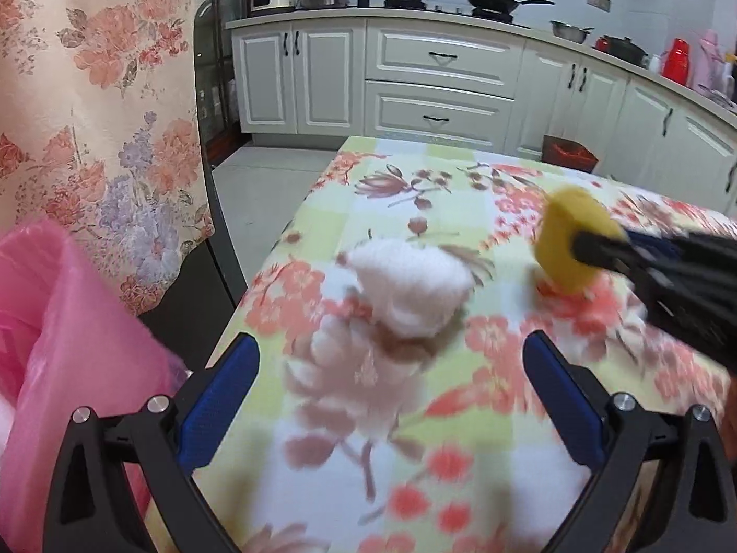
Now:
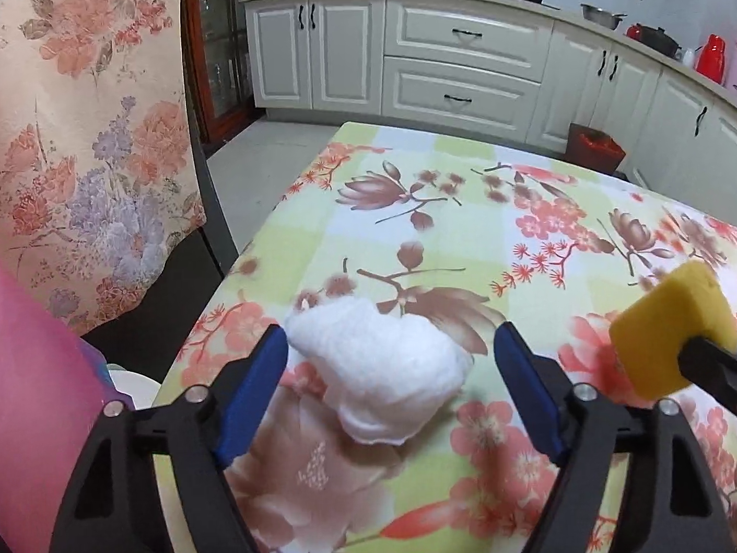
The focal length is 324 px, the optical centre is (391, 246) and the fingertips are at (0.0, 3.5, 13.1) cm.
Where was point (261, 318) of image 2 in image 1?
[311, 270]
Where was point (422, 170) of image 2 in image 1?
[418, 170]
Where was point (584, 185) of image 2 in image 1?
[549, 177]
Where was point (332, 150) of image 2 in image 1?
[343, 157]
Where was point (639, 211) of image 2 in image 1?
[597, 194]
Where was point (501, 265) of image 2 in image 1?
[486, 230]
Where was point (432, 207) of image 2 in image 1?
[429, 194]
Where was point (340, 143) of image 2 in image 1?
[349, 152]
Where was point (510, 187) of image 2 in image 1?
[488, 180]
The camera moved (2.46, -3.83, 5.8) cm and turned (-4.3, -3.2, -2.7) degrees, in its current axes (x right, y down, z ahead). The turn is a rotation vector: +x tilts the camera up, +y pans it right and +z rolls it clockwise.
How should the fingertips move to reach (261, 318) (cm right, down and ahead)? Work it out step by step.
In image 1: (311, 270)
Lens distortion: small
With the camera's turn undone = (311, 270) rotated by (4.3, 3.2, 2.7) degrees = (330, 242)
Shift in y = 242 - 318 = -76 px
Pixels from centre = 242 - 246 = -4 px
Depth = (focal length · move down - pixels from centre · move ahead) / shift = (324 · (-3.83) - (-4) · 5.8) / (-76) = (-1240.92 - (-23.2)) / (-76) = -1217.72 / (-76) = 16.0 cm
Right of the camera ≈ -6.9 cm
Down from the camera ≈ 3.9 cm
From the fingertips = (right, down, depth) - fingertips = (-6.9, 3.9, 16.0) - (0.0, 3.5, 13.1) = (-6.9, 0.4, 2.9) cm
Between the fingers? no
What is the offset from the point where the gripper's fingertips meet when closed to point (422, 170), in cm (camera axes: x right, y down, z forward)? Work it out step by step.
In image 1: (418, 170)
Lens distortion: small
With the camera's turn undone = (418, 170) rotated by (4.3, 3.2, 2.7) degrees = (441, 145)
Shift in y = 145 - 170 = -25 px
Pixels from centre = 145 - 246 = -101 px
Depth = (focal length · move down - pixels from centre · move ahead) / shift = (324 · (-3.83) - (-101) · 5.8) / (-25) = (-1240.92 - (-585.8)) / (-25) = -655.12 / (-25) = 26.2 cm
Right of the camera ≈ 2.6 cm
Down from the camera ≈ -6.3 cm
From the fingertips = (right, down, depth) - fingertips = (2.6, -6.3, 26.2) - (0.0, 3.5, 13.1) = (2.6, -9.8, 13.1) cm
Between the fingers? no
